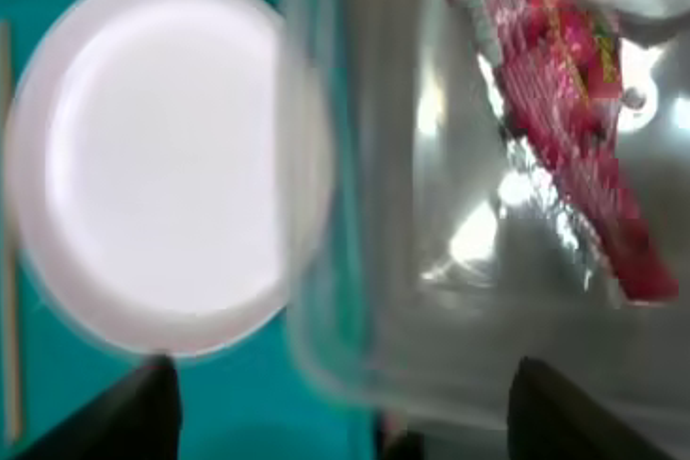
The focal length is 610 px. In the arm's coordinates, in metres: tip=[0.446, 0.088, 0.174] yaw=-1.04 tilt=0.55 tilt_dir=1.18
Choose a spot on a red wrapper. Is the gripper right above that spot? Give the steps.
Red wrapper: pixel (549, 42)
Where the gripper would land: (484, 247)
Error right in the image ≈ 0.026 m
Error up in the image ≈ 0.078 m
Image right, in the arm's axes = (cos(yaw), sin(yaw)) = (cos(-1.04), sin(-1.04)) = (0.506, -0.862)
Image up, in the arm's axes = (-sin(yaw), cos(yaw)) = (0.862, 0.506)
Move = error right * image right + error up * image up = 0.026 * (0.506, -0.862) + 0.078 * (0.862, 0.506) = (0.080, 0.017) m
Target = tip + move = (0.446, 0.088) + (0.080, 0.017) = (0.526, 0.105) m
Distance to move = sqrt(0.080^2 + 0.017^2) = 0.082 m
Lined up (within 0.02 m)? 0.082 >= 0.02, so no
